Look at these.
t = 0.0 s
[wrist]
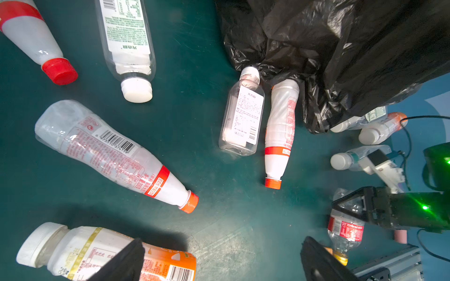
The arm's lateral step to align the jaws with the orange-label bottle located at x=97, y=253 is 135 millimeters to the left.
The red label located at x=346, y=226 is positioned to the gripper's right.
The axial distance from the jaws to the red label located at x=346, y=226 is 163 millimeters.
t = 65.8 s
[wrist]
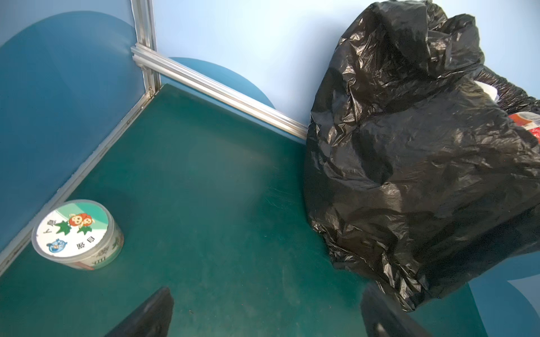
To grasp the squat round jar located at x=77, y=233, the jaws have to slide left.
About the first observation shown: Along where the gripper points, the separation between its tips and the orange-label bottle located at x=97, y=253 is 47 millimeters.
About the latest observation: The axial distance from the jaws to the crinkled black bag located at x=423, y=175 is 172 millimeters.
